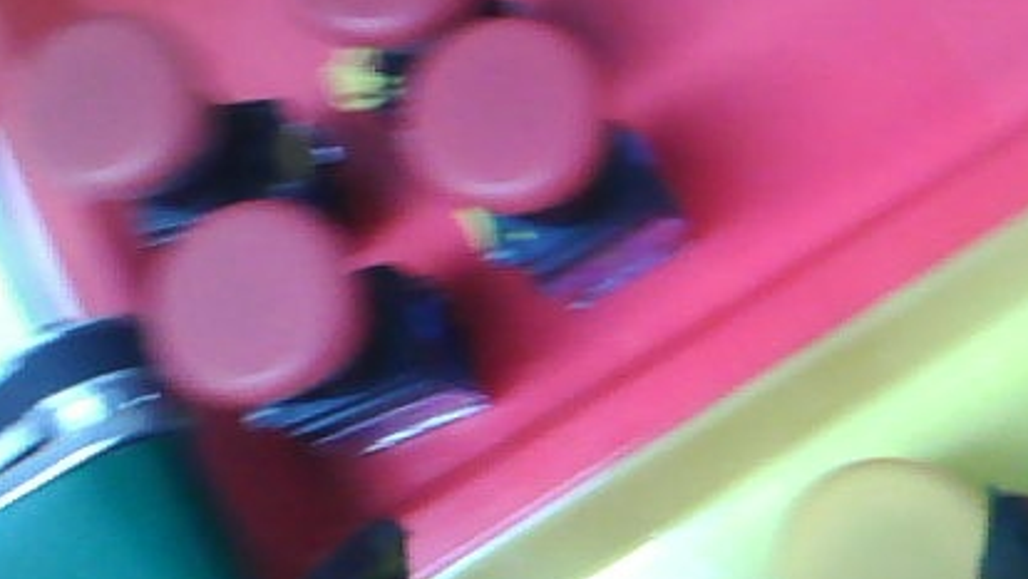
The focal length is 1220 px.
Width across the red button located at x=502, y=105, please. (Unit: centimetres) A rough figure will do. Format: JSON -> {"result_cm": 4}
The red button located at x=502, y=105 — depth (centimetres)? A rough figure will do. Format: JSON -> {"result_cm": 22}
